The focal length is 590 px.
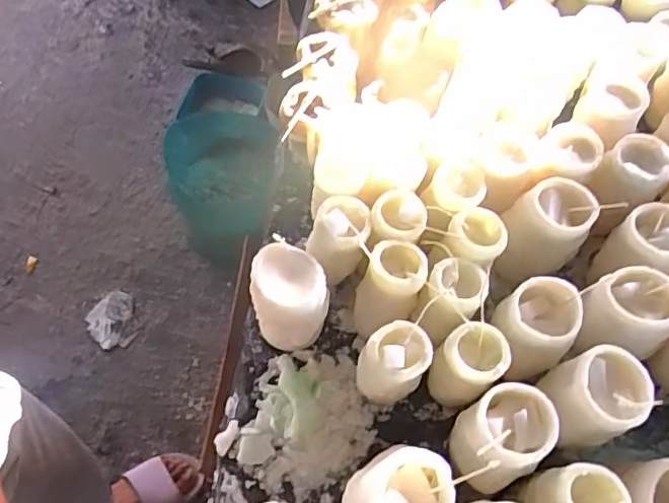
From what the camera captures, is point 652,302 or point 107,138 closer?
point 652,302

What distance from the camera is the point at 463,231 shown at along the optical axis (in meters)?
0.545

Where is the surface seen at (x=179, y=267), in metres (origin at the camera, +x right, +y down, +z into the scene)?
(-0.349, 0.036, 1.333)

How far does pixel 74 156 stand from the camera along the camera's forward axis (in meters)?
1.425

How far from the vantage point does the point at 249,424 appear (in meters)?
0.531

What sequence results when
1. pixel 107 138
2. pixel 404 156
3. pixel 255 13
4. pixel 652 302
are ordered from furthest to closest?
pixel 255 13 > pixel 107 138 > pixel 404 156 > pixel 652 302

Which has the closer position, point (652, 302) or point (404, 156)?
point (652, 302)

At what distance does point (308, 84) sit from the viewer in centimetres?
64.1

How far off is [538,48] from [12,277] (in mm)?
1153

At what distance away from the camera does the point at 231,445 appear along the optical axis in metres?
0.527

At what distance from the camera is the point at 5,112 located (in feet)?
4.853

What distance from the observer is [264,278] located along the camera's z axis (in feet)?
1.640

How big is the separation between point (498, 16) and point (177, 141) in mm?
690

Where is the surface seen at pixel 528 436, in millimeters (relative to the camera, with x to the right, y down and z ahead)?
(153, 145, 464)

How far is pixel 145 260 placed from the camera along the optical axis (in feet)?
4.404

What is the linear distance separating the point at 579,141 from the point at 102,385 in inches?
40.21

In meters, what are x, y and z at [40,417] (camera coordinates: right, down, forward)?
(-0.313, 0.176, 0.627)

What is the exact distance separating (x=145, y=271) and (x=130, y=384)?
26.0 cm

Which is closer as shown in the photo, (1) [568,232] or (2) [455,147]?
(1) [568,232]

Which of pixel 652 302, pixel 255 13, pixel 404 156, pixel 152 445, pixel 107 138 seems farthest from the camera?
pixel 255 13

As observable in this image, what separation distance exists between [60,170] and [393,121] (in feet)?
3.501

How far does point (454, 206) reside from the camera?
0.568 meters

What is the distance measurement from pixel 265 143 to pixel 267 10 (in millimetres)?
559
